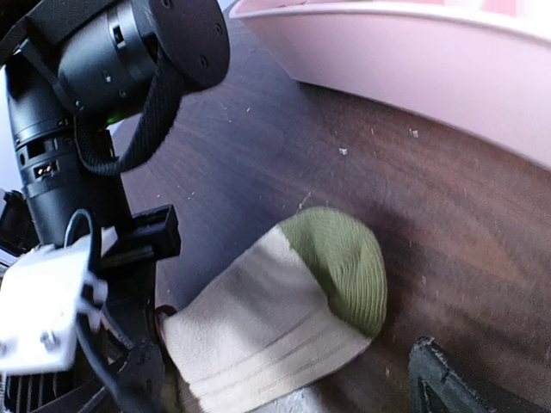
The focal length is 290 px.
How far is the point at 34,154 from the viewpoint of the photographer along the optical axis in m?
0.10

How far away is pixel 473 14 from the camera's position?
6.9 cm

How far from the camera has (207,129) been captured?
0.958ft

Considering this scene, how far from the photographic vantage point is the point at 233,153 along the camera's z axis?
24.6 centimetres

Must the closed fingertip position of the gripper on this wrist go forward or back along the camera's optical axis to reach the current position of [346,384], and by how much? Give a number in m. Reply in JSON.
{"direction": "forward", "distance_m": 0.027}

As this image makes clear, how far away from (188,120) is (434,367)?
0.34 m

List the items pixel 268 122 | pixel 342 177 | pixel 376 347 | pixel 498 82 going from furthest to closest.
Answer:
1. pixel 268 122
2. pixel 342 177
3. pixel 376 347
4. pixel 498 82

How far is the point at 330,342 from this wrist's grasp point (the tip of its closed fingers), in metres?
0.05

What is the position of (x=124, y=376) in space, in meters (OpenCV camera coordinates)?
(-0.041, 0.046, 0.061)

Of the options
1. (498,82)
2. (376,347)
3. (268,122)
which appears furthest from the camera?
(268,122)

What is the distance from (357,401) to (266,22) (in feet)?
0.73

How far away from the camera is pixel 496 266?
0.349ft

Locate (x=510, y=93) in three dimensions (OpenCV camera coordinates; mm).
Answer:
(95, -46, 88)

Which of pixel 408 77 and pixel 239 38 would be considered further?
pixel 239 38

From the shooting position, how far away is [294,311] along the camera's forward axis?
0.14 m

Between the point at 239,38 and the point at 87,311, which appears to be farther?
the point at 239,38

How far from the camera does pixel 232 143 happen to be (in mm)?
254

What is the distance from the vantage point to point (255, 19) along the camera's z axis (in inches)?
6.67

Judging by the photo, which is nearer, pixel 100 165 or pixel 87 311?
pixel 87 311

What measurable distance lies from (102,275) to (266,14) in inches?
6.87

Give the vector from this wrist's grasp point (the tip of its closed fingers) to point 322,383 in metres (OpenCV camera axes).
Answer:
(0.019, 0.034, 0.033)

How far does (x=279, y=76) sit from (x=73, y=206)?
22.3cm

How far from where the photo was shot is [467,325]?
0.337ft

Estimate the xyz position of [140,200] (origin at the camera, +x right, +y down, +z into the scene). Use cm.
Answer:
(-15.6, -0.4, 30.4)

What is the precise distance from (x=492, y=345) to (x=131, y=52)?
0.18 m

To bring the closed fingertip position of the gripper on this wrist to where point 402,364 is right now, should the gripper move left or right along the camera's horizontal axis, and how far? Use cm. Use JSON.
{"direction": "right", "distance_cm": 3.6}

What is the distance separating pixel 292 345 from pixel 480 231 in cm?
11.0
